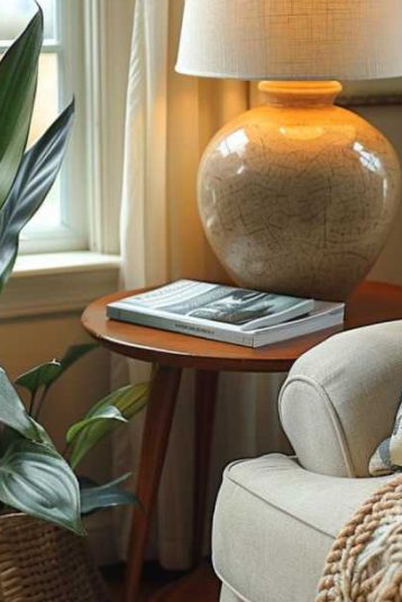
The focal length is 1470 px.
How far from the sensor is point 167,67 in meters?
2.74

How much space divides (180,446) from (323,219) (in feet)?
2.16

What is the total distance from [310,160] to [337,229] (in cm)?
13

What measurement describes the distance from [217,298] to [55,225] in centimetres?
58

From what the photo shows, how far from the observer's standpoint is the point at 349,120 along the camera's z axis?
8.23 feet

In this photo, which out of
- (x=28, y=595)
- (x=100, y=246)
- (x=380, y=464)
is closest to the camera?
(x=380, y=464)

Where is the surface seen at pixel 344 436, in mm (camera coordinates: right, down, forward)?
(198, 188, 2041)

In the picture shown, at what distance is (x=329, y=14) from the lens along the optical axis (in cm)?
237

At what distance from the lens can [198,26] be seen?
2.44 m

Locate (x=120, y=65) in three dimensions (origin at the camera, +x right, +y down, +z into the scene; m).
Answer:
(-0.15, -0.45, 2.81)

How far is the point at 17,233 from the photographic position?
241 centimetres

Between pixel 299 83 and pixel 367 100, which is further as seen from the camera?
pixel 367 100

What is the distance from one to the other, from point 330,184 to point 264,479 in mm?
595

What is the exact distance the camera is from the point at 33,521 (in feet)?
7.83

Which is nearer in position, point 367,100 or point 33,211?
point 33,211

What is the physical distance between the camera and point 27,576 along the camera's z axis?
239 cm

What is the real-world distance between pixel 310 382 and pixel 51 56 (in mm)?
1094

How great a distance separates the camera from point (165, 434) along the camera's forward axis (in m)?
2.48

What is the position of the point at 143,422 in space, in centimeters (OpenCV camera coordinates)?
(-11, 24, 286)

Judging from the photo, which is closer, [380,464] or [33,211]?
[380,464]

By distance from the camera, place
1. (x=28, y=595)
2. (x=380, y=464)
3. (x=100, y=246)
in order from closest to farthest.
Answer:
(x=380, y=464)
(x=28, y=595)
(x=100, y=246)

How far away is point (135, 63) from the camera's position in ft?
8.93

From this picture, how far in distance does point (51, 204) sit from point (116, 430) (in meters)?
0.47
